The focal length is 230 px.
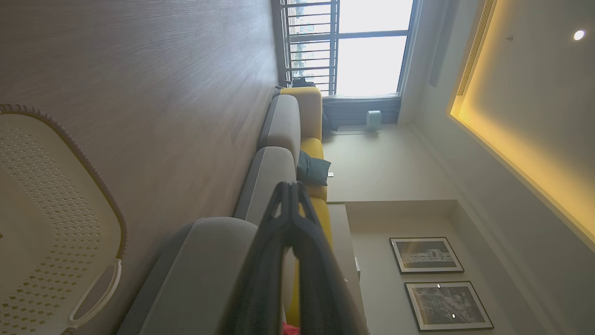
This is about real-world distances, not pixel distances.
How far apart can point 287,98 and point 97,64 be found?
7.318ft

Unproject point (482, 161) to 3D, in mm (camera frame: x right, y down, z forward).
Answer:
(1962, -2, 2329)

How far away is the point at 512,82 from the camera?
2.112 m

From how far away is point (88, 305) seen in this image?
1.093 feet

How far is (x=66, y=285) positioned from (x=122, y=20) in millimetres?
617

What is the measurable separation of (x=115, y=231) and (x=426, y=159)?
10.827 feet

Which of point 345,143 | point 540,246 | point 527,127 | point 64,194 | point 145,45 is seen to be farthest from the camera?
point 345,143

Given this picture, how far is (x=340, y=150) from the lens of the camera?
320.1 cm

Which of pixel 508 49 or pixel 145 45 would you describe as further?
pixel 508 49

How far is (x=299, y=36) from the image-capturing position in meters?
3.344

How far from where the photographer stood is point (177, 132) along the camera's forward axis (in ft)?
2.724

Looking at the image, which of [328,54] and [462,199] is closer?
[462,199]

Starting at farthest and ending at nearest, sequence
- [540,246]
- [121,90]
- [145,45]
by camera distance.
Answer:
[540,246] > [145,45] > [121,90]

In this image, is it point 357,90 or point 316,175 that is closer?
point 316,175

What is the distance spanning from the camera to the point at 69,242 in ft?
1.296

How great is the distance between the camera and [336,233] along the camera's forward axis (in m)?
2.091

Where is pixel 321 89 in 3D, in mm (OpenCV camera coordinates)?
(429, -1180, 3733)

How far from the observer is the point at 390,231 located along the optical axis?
2.448 m

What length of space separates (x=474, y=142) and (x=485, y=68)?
834 mm

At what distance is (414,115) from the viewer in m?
3.636

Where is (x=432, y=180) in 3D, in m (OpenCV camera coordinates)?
(1.610, 0.228, 2.652)

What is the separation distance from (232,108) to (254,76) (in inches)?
26.63

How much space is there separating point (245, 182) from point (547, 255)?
93.94 inches
